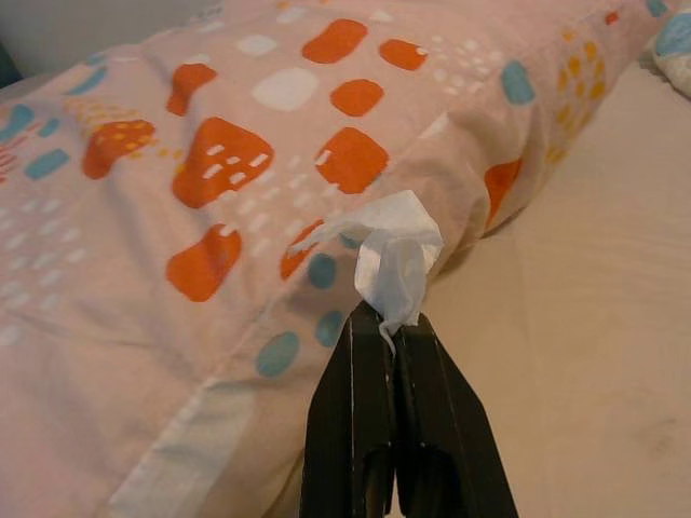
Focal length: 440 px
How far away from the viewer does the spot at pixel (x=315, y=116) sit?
18.8 cm.

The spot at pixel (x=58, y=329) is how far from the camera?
14.0 cm.

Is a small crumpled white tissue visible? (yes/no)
Yes.

